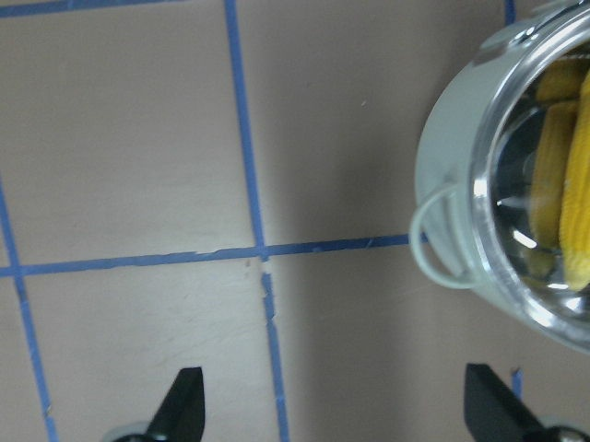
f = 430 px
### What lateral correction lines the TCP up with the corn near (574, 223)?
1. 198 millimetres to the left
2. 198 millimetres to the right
2

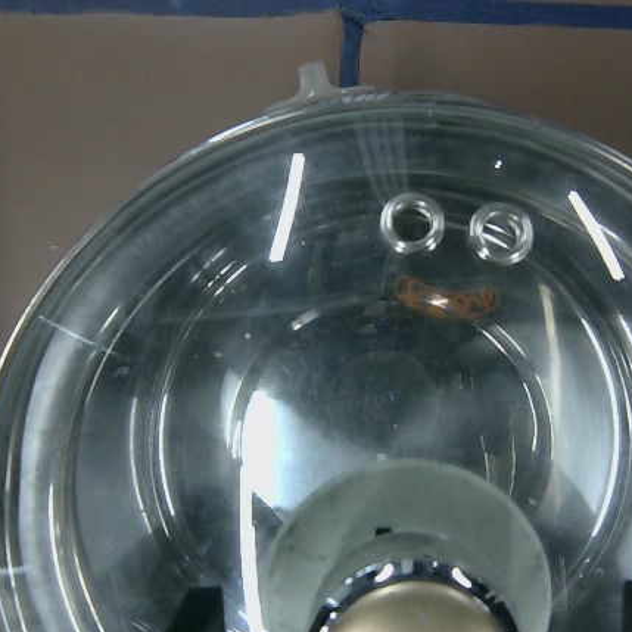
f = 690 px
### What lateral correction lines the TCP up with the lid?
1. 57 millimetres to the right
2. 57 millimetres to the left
2

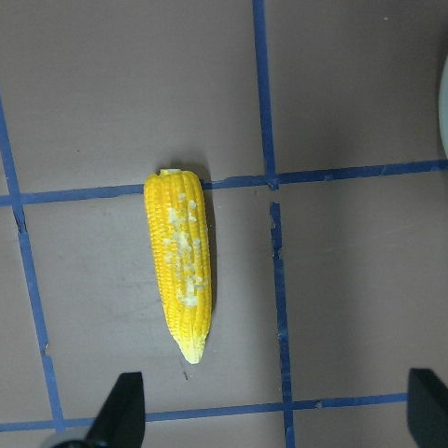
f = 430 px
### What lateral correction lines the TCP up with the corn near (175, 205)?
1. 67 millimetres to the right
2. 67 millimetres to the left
2

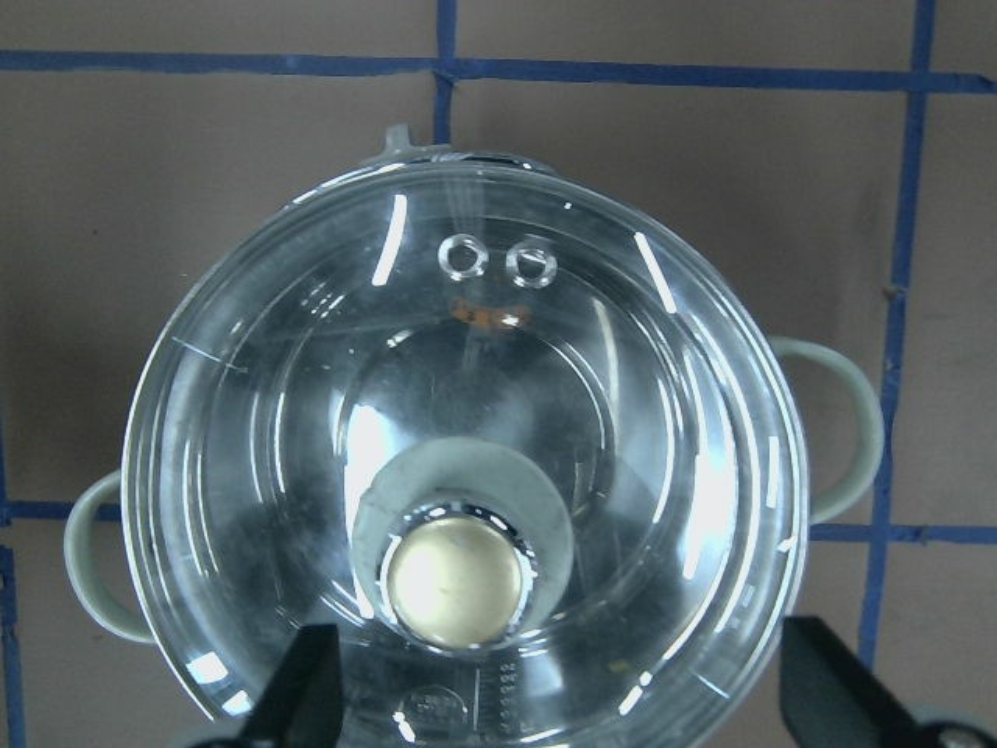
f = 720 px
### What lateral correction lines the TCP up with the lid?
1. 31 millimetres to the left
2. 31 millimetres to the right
1

